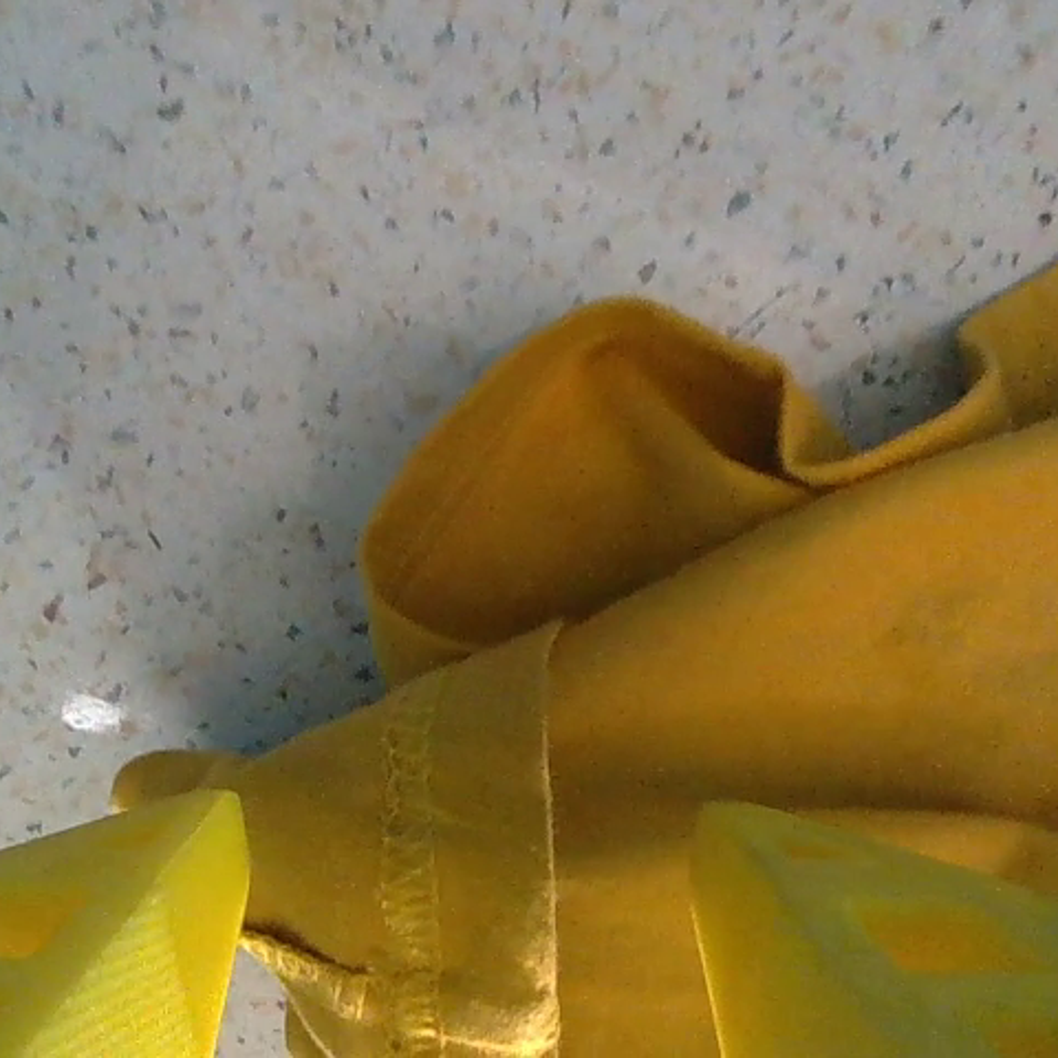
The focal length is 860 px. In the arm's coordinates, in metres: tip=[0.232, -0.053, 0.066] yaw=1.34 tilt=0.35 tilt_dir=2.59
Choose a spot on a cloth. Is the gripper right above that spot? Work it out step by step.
Cloth: pixel (655, 600)
Where the gripper would land: (465, 832)
Offset right in the image ≈ 0.030 m
Offset up in the image ≈ 0.020 m
Image right, in the arm's axes = (cos(yaw), sin(yaw)) = (cos(1.34), sin(1.34)) = (0.229, 0.973)
Image up, in the arm's axes = (-sin(yaw), cos(yaw)) = (-0.973, 0.229)
Move = offset right * image right + offset up * image up = 0.030 * (0.229, 0.973) + 0.020 * (-0.973, 0.229) = (-0.013, 0.034) m
New position = tip + move = (0.232, -0.053) + (-0.013, 0.034) = (0.219, -0.019) m
Distance to move = sqrt((-0.013)^2 + 0.034^2) = 0.036 m
Lined up (within 0.02 m)? 0.036 >= 0.02, so no
